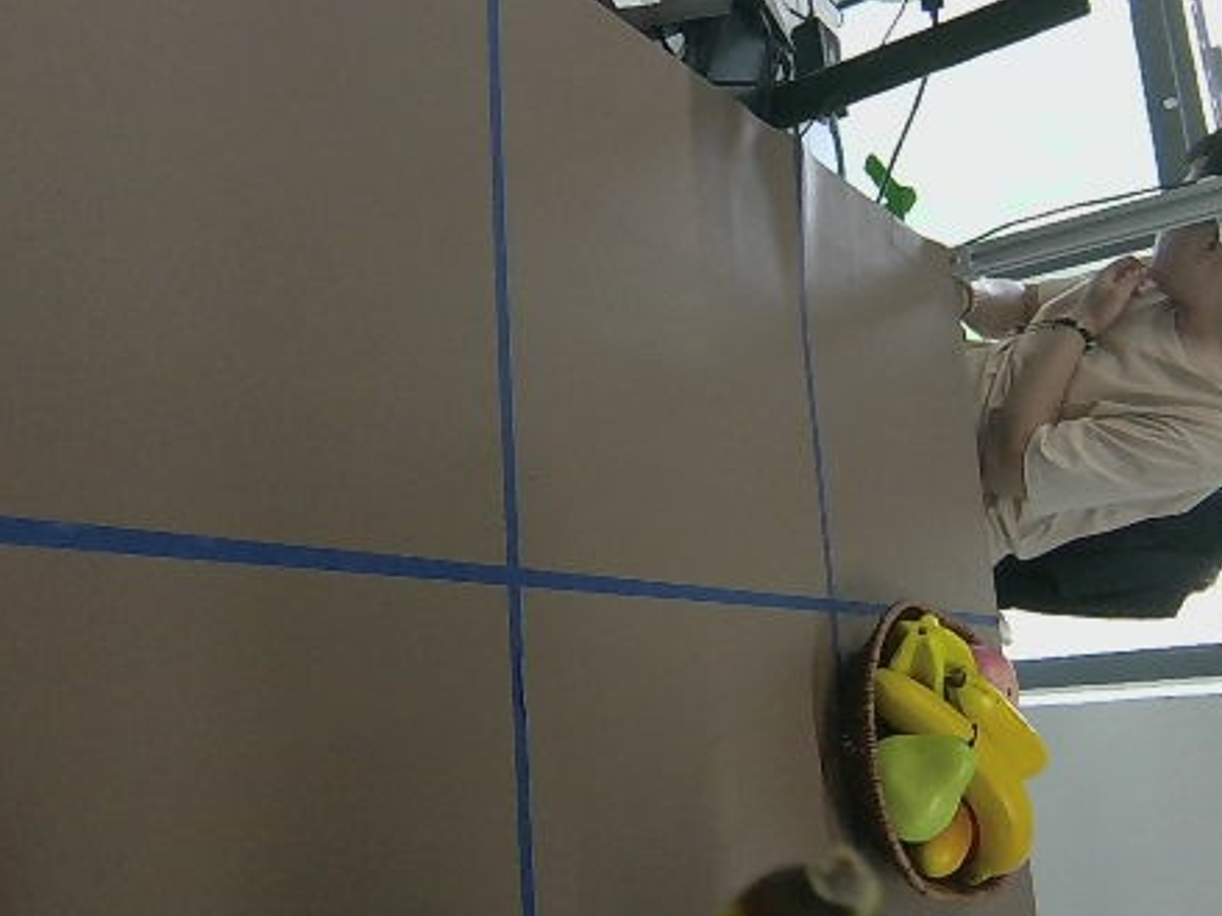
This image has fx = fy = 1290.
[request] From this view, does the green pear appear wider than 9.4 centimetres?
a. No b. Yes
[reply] a
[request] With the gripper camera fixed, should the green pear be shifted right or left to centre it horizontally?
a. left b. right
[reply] a
